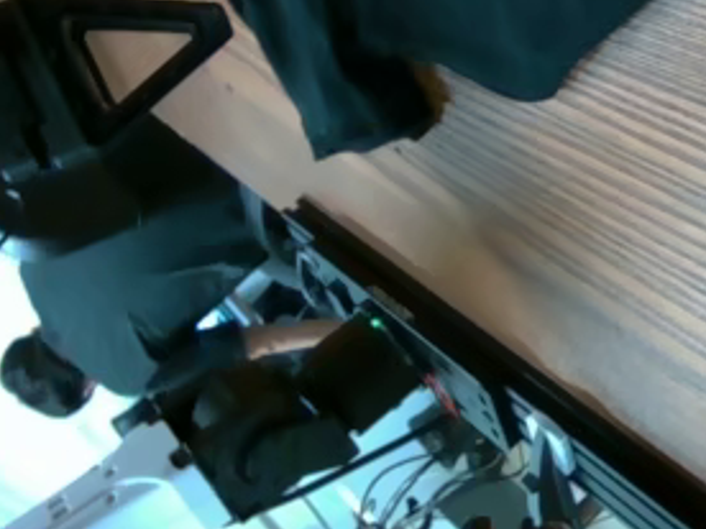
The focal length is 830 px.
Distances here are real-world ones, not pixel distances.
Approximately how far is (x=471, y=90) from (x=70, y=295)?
1.558 metres

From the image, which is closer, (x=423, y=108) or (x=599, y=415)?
(x=423, y=108)

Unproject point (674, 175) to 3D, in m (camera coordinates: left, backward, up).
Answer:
(-0.098, -0.240, 0.027)

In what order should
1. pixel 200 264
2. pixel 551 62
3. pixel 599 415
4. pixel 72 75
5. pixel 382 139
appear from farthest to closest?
pixel 200 264, pixel 599 415, pixel 382 139, pixel 72 75, pixel 551 62

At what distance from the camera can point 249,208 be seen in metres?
1.634

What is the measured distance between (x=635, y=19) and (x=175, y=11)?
207 mm

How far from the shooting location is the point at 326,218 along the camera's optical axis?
60.6cm

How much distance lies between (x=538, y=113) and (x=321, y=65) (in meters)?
0.128

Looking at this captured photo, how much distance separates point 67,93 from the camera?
0.347 meters

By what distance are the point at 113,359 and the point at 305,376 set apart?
56.23 inches

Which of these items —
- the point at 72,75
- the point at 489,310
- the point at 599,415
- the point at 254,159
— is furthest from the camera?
the point at 254,159

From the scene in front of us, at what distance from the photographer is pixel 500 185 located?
34.4 centimetres

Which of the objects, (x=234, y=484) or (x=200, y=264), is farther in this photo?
(x=200, y=264)

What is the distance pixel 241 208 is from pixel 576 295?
4.409 feet

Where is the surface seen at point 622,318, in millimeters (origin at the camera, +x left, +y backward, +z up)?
(-109, -324, -22)

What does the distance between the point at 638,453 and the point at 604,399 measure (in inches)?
1.28

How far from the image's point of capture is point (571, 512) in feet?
1.535

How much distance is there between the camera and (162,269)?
1.697 m

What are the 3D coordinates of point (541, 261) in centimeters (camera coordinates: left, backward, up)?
(-8.3, -35.9, 0.1)

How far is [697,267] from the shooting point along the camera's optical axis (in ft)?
0.848

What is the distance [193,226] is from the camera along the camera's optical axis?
5.368 feet

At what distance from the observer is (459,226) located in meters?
0.412

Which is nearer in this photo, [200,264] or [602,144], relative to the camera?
[602,144]
